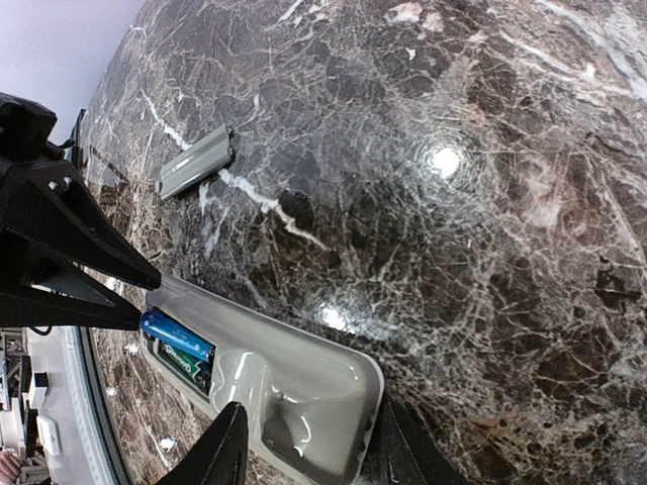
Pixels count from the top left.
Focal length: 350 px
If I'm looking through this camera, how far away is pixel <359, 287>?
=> 11.1 cm
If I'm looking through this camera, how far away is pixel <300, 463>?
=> 9.0 cm
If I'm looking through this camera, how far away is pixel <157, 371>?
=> 18.5 cm
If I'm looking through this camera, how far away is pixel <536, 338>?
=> 7.5 cm
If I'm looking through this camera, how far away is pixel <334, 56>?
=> 13.3 cm
